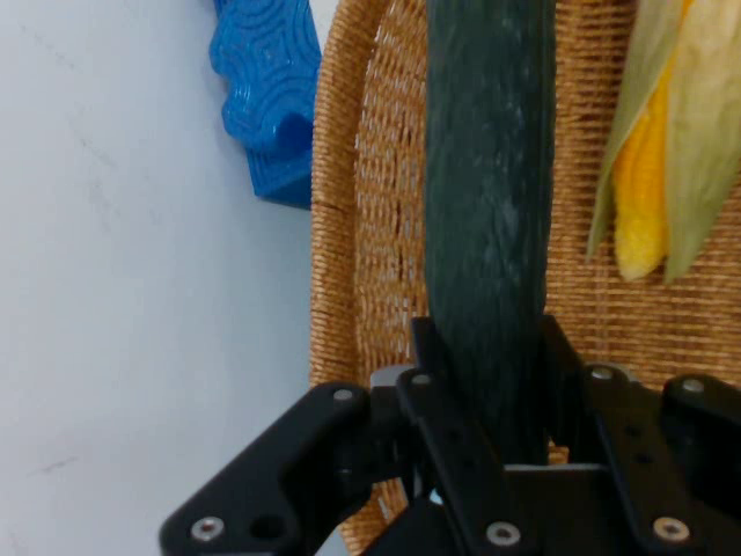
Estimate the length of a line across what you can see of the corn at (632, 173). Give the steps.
True size ≈ 1.9 cm
Edges: (613, 173), (665, 174)
Size in pixels = √((665 - 613)² + (174 - 173)²) = 52 px
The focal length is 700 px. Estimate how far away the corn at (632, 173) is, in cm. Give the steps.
Distance = focal length × true size / size in pixels = 700 × 1.9 / 52 = 25.6 cm
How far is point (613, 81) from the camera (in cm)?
30.2
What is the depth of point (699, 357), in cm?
27.6
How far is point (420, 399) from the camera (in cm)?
13.3
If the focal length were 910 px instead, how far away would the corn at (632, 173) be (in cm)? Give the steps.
Distance = focal length × true size / size in pixels = 910 × 1.9 / 52 = 33.2 cm
